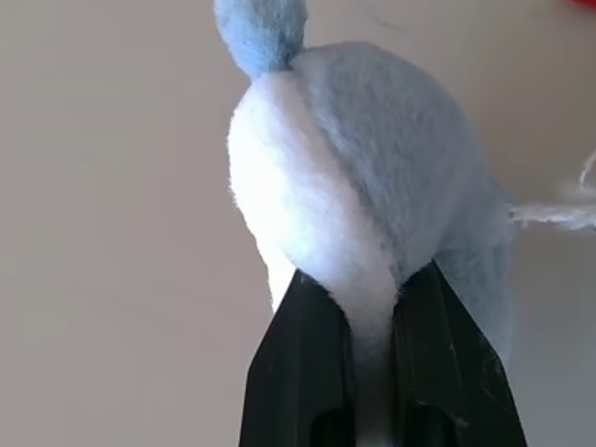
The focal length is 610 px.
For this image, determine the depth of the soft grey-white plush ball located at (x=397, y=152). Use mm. Roughly 113 millimeters.
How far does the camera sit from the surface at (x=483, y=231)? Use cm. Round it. It's 13 centimeters away.
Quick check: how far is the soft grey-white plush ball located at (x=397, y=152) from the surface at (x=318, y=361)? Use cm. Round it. Roughly 4 centimeters in a straight line.
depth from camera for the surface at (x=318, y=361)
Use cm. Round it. It's roughly 9 centimeters from the lens.
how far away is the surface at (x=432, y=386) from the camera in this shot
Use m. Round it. Around 0.08 meters.
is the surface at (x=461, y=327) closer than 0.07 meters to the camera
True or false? False
